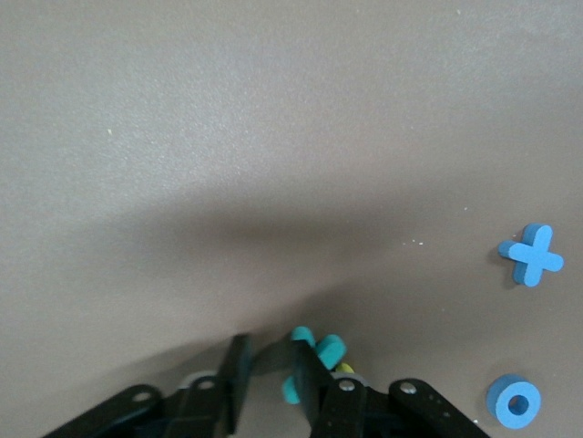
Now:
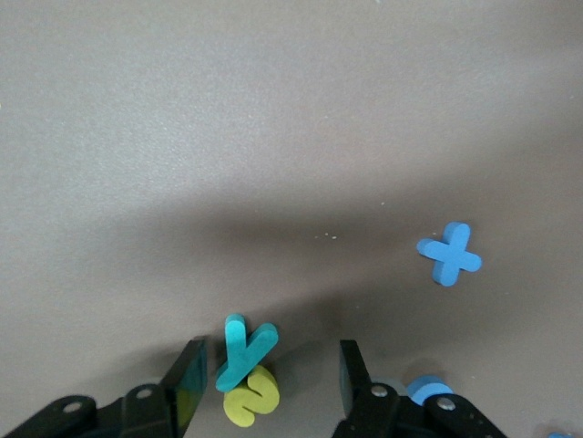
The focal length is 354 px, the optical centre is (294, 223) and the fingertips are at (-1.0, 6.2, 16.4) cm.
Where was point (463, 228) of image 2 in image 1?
[545, 230]
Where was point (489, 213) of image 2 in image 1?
[571, 214]
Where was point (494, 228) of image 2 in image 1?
[574, 228]
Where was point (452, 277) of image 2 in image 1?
[535, 278]
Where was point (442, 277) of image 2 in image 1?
[525, 278]
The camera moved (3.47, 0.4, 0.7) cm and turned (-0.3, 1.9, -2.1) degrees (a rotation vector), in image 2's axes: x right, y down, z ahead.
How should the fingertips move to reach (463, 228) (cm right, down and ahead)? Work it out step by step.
In image 1: (545, 230)
Lens distortion: small
With the camera's turn undone = (545, 230) rotated by (0.3, -1.9, 2.1) degrees = (527, 237)
Parallax in x = 527 - 463 = 64 px
Pixels from centre = 527 - 294 = 233 px
Depth = (focal length × move right - pixels from centre × move ahead) / parallax = (354 × 3.47 - 233 × 0.7) / 64 = (1228.38 - 163.1) / 64 = 1065.28 / 64 = 16.6 cm
Right of the camera = (x - centre x) × depth / focal length = (463 - 294) × 16.6 / 354 = 7.9 cm
Down from the camera = (y - centre y) × depth / focal length = (228 - 223) × 16.6 / 354 = 0.2 cm
From the fingertips = (right, down, depth) - fingertips = (7.9, 0.2, 16.6) - (-1.0, 6.2, 16.4) = (8.9, -6.0, 0.2) cm
Between the fingers? no
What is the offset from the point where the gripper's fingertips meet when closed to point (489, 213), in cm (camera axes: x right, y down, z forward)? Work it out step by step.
In image 1: (571, 214)
Lens distortion: small
With the camera's turn undone = (571, 214) rotated by (0.3, -1.9, 2.1) degrees = (553, 222)
Parallax in x = 553 - 489 = 64 px
Pixels from centre = 553 - 294 = 259 px
Depth = (focal length × move right - pixels from centre × move ahead) / parallax = (354 × 3.47 - 259 × 0.7) / 64 = (1228.38 - 181.3) / 64 = 1047.08 / 64 = 16.4 cm
Right of the camera = (x - centre x) × depth / focal length = (489 - 294) × 16.4 / 354 = 9.0 cm
Down from the camera = (y - centre y) × depth / focal length = (213 - 223) × 16.4 / 354 = -0.5 cm
From the fingertips = (right, down, depth) - fingertips = (9.0, -0.5, 16.4) - (-1.0, 6.2, 16.4) = (10.0, -6.7, 0.0) cm
Between the fingers? no
